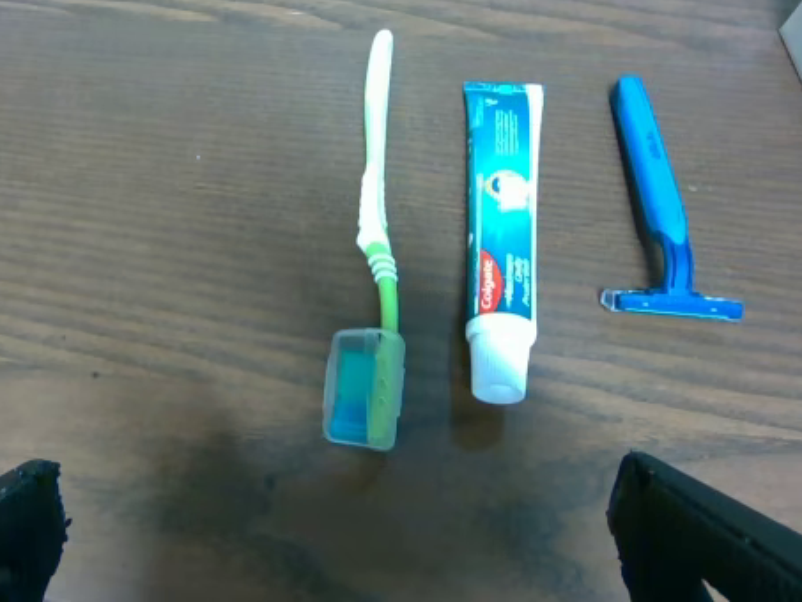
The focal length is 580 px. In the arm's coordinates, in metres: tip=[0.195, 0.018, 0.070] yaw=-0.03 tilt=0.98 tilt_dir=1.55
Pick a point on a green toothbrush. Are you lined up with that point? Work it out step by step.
Green toothbrush: pixel (369, 351)
Going straight down, the gripper lands at: (320, 541)
Gap right in the image ≈ 0.014 m
Gap up in the image ≈ 0.054 m
Image right, in the arm's axes = (cos(yaw), sin(yaw)) = (cos(-0.03), sin(-0.03)) = (1.000, -0.030)
Image up, in the arm's axes = (-sin(yaw), cos(yaw)) = (0.030, 1.000)
Move = gap right * image right + gap up * image up = 0.014 * (1.000, -0.030) + 0.054 * (0.030, 1.000) = (0.016, 0.054) m
Target = tip + move = (0.195, 0.018) + (0.016, 0.054) = (0.211, 0.072) m
Length of the move = sqrt(0.016^2 + 0.054^2) = 0.056 m
Lined up (within 0.02 m)? 0.056 >= 0.02, so no
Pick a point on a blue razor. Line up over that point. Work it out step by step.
Blue razor: pixel (671, 300)
Going straight down, the gripper lands at: (320, 541)
Gap right in the image ≈ 0.118 m
Gap up in the image ≈ 0.076 m
Image right, in the arm's axes = (cos(yaw), sin(yaw)) = (cos(-0.03), sin(-0.03)) = (1.000, -0.030)
Image up, in the arm's axes = (-sin(yaw), cos(yaw)) = (0.030, 1.000)
Move = gap right * image right + gap up * image up = 0.118 * (1.000, -0.030) + 0.076 * (0.030, 1.000) = (0.120, 0.072) m
Target = tip + move = (0.195, 0.018) + (0.120, 0.072) = (0.315, 0.090) m
Length of the move = sqrt(0.120^2 + 0.072^2) = 0.140 m
Lined up before moving (within 0.02 m)? 0.140 >= 0.02, so no
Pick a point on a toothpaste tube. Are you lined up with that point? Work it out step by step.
Toothpaste tube: pixel (503, 105)
Going straight down, the gripper lands at: (320, 541)
Gap right in the image ≈ 0.072 m
Gap up in the image ≈ 0.162 m
Image right, in the arm's axes = (cos(yaw), sin(yaw)) = (cos(-0.03), sin(-0.03)) = (1.000, -0.030)
Image up, in the arm's axes = (-sin(yaw), cos(yaw)) = (0.030, 1.000)
Move = gap right * image right + gap up * image up = 0.072 * (1.000, -0.030) + 0.162 * (0.030, 1.000) = (0.077, 0.160) m
Target = tip + move = (0.195, 0.018) + (0.077, 0.160) = (0.272, 0.178) m
Length of the move = sqrt(0.077^2 + 0.160^2) = 0.178 m
Lined up (within 0.02 m)? 0.178 >= 0.02, so no
